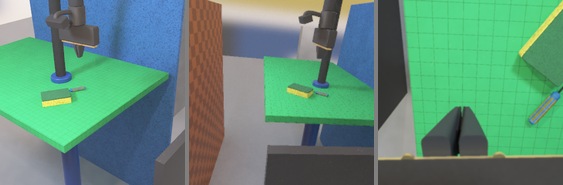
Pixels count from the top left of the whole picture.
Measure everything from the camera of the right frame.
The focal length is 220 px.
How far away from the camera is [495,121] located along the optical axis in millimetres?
354

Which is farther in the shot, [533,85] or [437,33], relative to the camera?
[533,85]

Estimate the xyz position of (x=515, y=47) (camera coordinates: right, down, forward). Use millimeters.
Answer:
(63, -64, 305)

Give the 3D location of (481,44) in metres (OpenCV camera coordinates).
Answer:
(0.015, -0.067, 0.306)

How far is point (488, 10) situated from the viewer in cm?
28.8

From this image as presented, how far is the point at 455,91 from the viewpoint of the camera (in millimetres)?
335

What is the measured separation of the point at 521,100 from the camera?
1.105ft

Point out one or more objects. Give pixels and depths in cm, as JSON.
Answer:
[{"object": "screwdriver", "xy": [546, 105], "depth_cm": 32.4}]

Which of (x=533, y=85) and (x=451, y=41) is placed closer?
(x=451, y=41)

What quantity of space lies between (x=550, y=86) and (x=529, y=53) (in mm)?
77

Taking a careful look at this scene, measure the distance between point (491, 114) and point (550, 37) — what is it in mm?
146

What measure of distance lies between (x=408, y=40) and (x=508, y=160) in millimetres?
270

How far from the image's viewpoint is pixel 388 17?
977mm

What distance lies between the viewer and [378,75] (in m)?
0.904

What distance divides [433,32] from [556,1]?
0.546 feet

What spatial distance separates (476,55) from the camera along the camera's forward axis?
1.024 ft

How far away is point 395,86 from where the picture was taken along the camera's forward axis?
1095 millimetres
